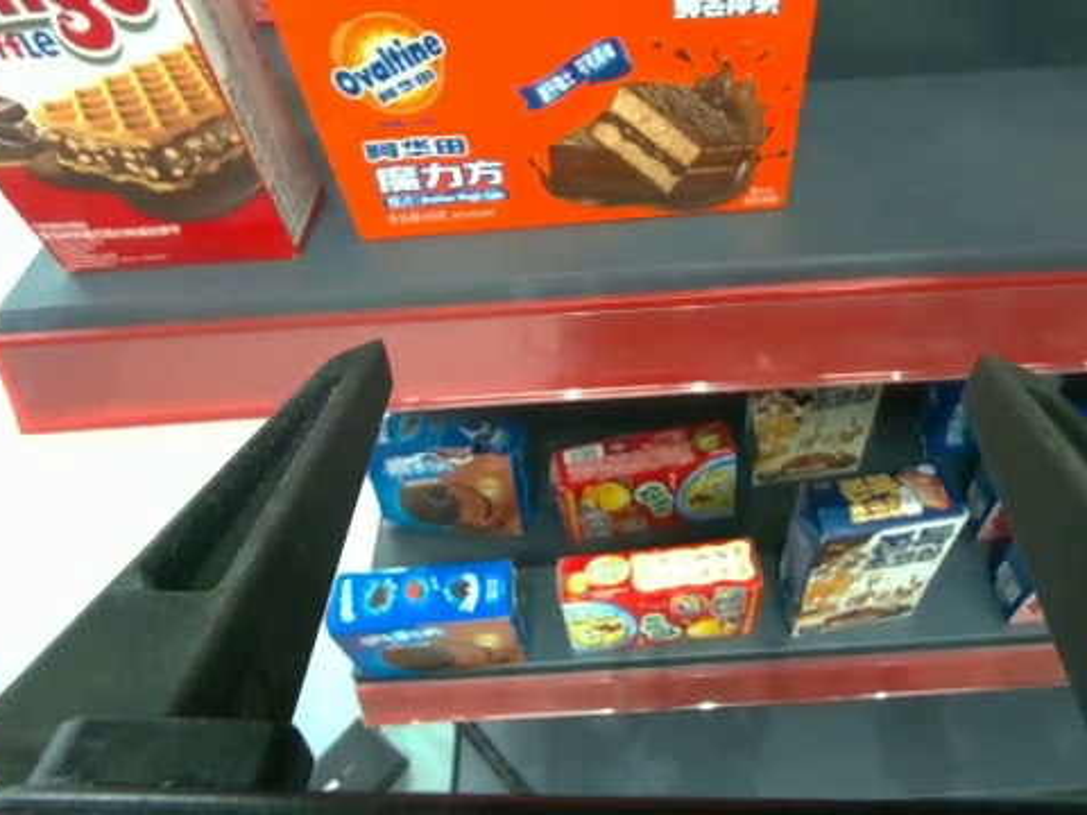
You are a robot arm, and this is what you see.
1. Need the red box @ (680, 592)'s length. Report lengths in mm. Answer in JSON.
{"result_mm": 150}
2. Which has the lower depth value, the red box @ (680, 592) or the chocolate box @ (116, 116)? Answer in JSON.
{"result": "chocolate box"}
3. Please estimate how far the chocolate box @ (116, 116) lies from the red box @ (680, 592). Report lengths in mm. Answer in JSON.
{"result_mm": 442}
